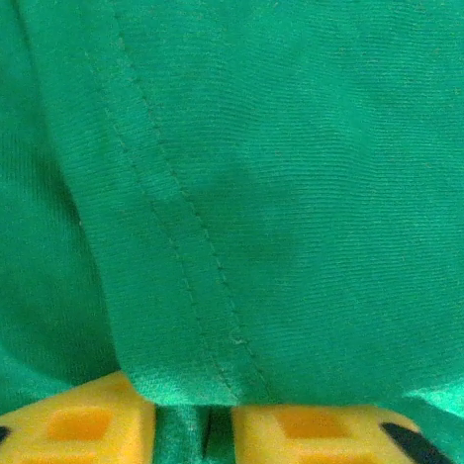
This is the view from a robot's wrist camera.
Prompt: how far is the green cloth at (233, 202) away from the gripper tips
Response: about 0.048m

